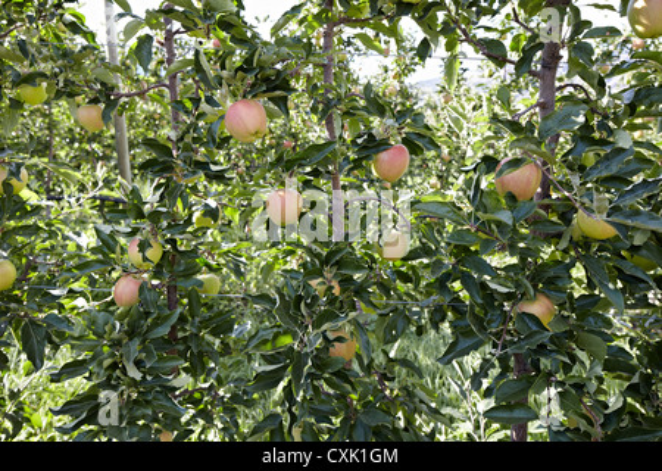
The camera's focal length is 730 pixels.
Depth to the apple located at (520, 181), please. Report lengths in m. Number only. 1.179
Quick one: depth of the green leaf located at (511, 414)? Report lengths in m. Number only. 1.138
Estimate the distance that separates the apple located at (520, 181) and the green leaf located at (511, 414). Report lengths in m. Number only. 0.370
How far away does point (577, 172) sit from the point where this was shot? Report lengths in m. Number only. 1.131
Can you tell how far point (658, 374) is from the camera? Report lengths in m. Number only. 1.221
